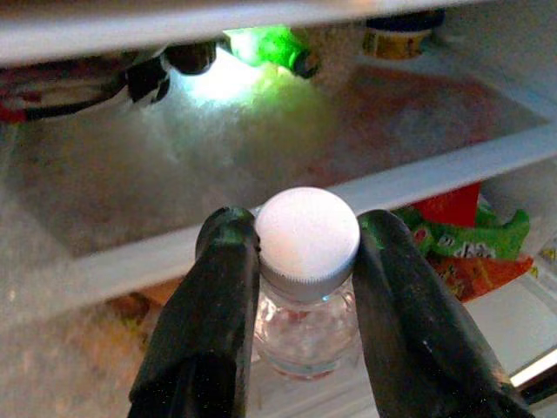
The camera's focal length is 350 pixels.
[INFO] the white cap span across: 1.0 inches.
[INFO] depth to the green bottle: 16.2 inches.
